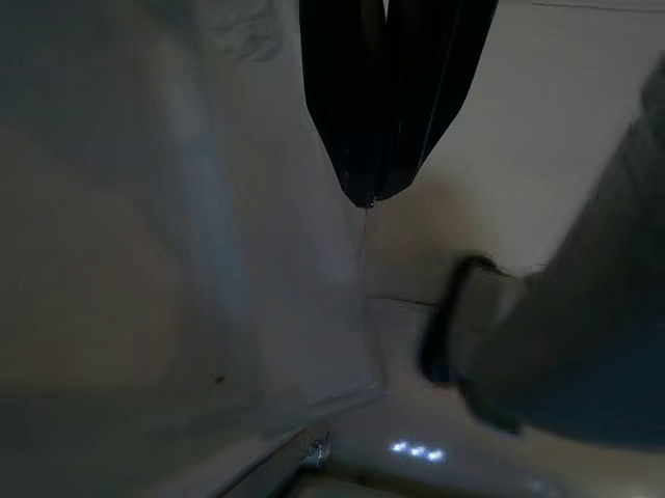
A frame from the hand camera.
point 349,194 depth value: 9.8 cm
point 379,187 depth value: 9.4 cm
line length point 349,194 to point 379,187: 0.8 cm
